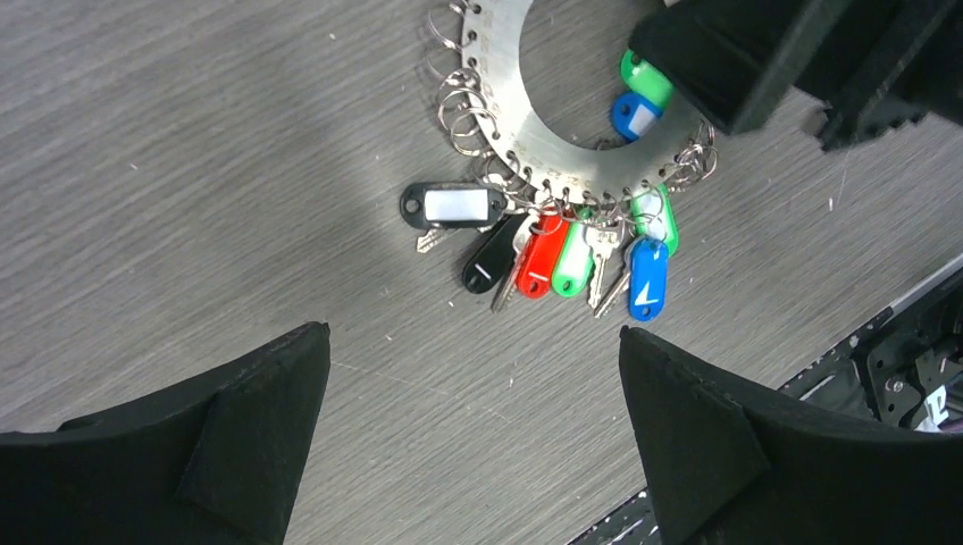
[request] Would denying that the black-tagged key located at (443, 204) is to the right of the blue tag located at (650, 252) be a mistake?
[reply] no
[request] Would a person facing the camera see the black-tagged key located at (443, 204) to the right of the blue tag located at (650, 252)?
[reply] yes
